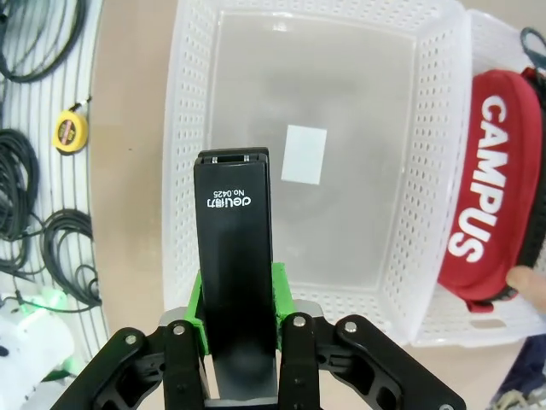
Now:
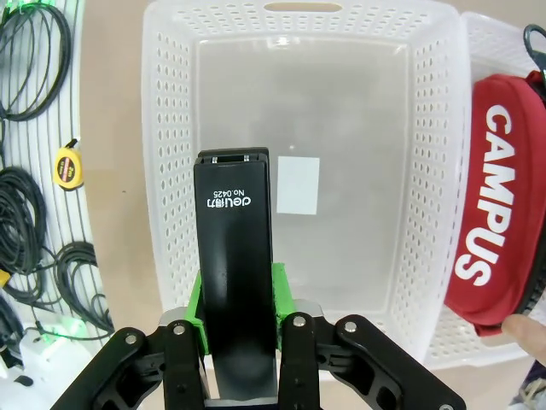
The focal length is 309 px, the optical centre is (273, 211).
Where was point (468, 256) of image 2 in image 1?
[461, 235]
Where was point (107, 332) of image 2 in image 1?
[88, 306]
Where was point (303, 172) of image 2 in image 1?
[309, 144]
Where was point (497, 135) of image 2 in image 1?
[492, 123]
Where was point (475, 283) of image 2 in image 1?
[468, 259]
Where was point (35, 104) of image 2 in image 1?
[41, 67]
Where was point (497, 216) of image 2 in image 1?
[489, 198]
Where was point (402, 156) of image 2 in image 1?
[403, 137]
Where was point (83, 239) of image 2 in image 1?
[74, 206]
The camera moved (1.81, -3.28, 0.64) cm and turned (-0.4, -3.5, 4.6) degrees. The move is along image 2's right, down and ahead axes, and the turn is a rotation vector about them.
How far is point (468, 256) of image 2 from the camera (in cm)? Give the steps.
Match in image 1: (461, 235)
Lens distortion: too large to triangulate
Depth by eye ≈ 22.3 cm
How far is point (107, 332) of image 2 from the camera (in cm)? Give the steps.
Match in image 1: (88, 306)
Lens distortion: too large to triangulate
Depth by eye ≈ 51.0 cm
